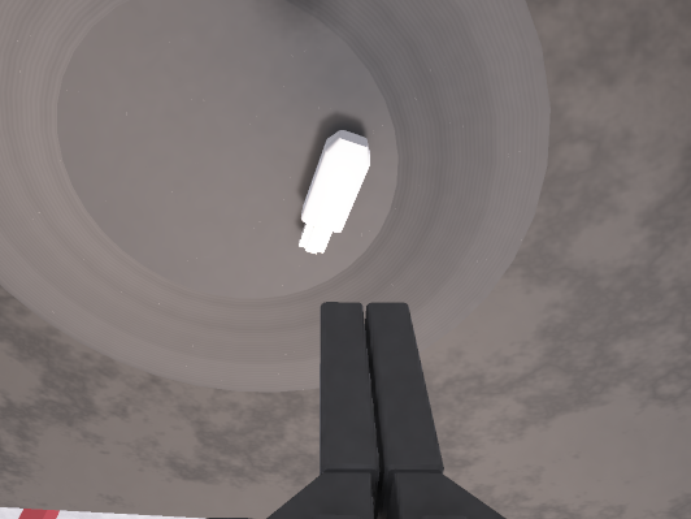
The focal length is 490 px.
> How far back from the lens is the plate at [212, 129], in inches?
7.7 inches
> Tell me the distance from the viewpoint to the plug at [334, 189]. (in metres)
0.195 metres
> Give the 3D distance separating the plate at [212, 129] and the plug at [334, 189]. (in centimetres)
5.6 centimetres
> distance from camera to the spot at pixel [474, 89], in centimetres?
17.5 centimetres
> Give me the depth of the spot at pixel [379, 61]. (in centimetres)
17.8 centimetres
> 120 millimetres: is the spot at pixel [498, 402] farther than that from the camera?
Yes
